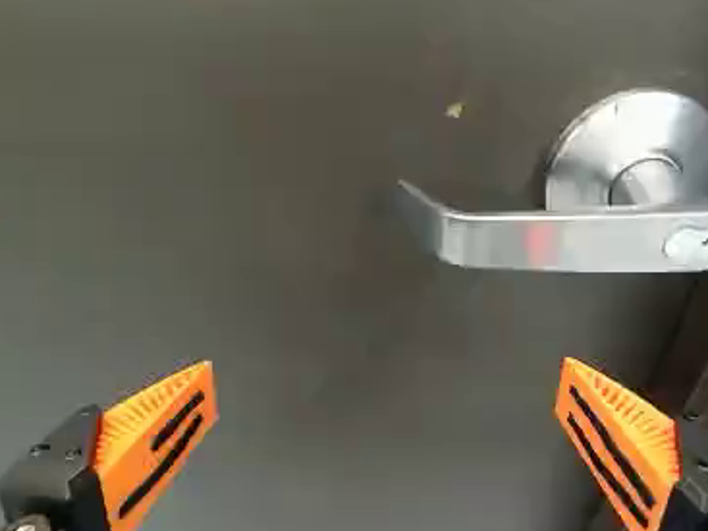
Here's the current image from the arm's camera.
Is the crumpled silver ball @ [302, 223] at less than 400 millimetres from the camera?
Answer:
Not in this picture
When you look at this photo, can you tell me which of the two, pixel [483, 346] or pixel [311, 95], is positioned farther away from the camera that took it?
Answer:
Pixel [483, 346]
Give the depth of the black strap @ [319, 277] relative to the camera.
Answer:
Black strap not found
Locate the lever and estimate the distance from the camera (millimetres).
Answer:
[562, 244], 180 millimetres
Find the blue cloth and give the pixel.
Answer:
Not in the image
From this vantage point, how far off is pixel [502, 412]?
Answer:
314 millimetres
